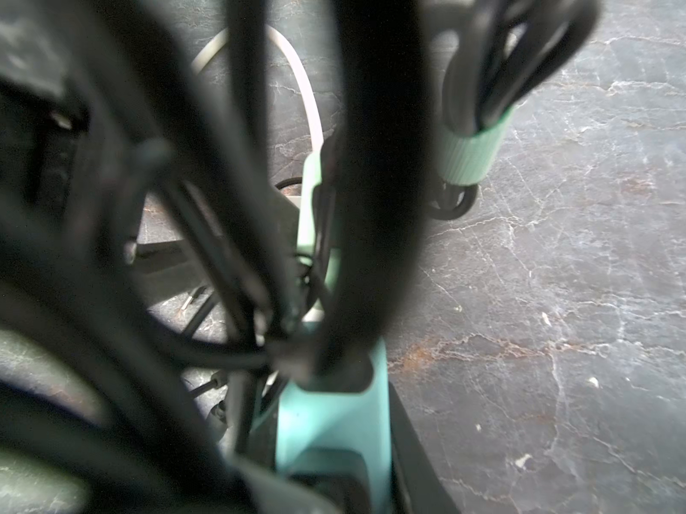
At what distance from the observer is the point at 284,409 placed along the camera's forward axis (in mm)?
65

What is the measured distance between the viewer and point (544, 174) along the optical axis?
175 millimetres

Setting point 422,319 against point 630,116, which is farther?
point 630,116

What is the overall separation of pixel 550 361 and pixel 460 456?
0.060 metres

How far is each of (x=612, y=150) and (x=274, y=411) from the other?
0.751ft

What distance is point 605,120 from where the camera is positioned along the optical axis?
186 millimetres

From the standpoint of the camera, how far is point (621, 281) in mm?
155

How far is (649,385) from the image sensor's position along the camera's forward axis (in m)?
0.139

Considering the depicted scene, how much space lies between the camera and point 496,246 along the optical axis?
162mm

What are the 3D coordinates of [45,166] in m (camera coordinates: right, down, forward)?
(-0.070, -0.020, 0.064)

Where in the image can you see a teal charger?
(334,427)

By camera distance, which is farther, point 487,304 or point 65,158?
point 487,304

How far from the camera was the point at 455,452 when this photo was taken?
0.432ft

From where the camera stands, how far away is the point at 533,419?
0.445ft

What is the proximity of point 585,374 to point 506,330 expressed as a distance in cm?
3.7

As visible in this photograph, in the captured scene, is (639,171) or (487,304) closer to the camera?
(487,304)

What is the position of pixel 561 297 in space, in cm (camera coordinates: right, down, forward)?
(11.0, 1.9, 15.3)

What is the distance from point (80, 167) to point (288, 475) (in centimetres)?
8.3
